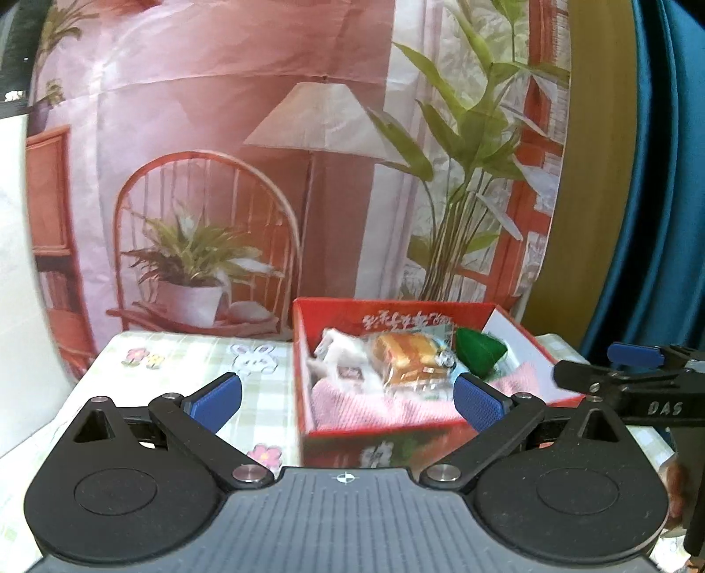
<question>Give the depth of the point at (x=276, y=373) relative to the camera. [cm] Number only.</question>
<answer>47.8</answer>
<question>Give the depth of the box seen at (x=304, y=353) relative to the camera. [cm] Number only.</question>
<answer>32.8</answer>
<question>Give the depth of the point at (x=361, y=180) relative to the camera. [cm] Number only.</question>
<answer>54.1</answer>
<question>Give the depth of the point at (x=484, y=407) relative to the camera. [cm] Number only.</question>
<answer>10.7</answer>
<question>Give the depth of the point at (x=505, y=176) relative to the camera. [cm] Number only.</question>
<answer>55.2</answer>
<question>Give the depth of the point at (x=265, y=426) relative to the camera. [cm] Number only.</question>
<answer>37.9</answer>
